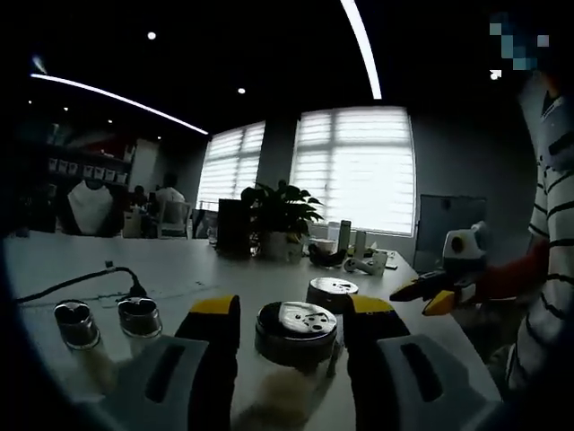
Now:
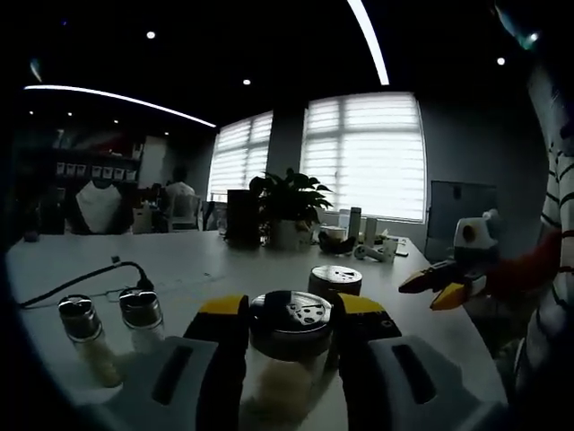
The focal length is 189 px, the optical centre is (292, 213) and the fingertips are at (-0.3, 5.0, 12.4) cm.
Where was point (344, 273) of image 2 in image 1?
[341, 285]
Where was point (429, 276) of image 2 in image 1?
[419, 284]
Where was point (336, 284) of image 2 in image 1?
[334, 295]
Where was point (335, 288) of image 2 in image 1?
[332, 299]
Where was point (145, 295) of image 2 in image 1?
[144, 303]
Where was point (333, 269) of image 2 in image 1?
[330, 281]
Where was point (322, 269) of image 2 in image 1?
[320, 281]
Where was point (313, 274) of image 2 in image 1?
[311, 285]
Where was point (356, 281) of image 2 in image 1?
[352, 292]
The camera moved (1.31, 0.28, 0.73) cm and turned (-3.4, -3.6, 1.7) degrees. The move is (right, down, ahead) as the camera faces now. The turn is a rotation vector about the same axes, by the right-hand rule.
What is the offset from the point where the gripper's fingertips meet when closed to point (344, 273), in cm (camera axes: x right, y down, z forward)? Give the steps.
Same point in image 1: (341, 285)
Lens distortion: small
Corrected for the turn = (341, 285) rotated by (3.4, 3.6, -1.7) degrees = (355, 272)
Shift in x = 355 - 344 = 11 px
Pixels from centre = 355 - 292 = 63 px
Depth = (focal length × move right - pixels from centre × move ahead) / shift = (189 × 1.31 - 63 × 0.73) / 11 = (247.59 - 45.99) / 11 = 201.6 / 11 = 18.3 cm
Right of the camera ≈ 5.4 cm
Down from the camera ≈ 6.3 cm
Offset = (right, down, depth) - fingertips = (5.4, 6.3, 18.3) - (-0.3, 5.0, 12.4) = (5.7, 1.3, 5.9) cm
Is that point where the fingertips would close? no
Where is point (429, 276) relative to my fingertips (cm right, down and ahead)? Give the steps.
Same point in image 1: (419, 284)
Lens distortion: too large to triangulate
Depth by eye ≈ 22.2 cm
Right of the camera ≈ 21.0 cm
Down from the camera ≈ 9.7 cm
Offset = (right, down, depth) - fingertips = (21.0, 9.7, 22.2) - (-0.3, 5.0, 12.4) = (21.3, 4.7, 9.8) cm
Is that point where the fingertips would close? no
